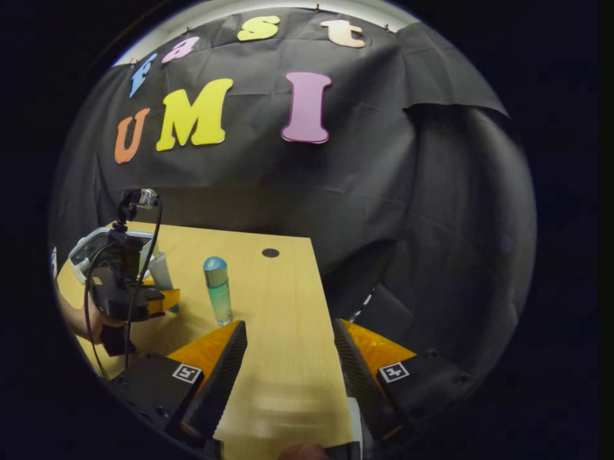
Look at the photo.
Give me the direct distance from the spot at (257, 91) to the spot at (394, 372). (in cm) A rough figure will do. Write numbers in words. eighty centimetres
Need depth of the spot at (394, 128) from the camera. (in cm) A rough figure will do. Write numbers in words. sixty centimetres
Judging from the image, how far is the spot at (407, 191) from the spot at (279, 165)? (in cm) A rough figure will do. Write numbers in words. forty-eight centimetres
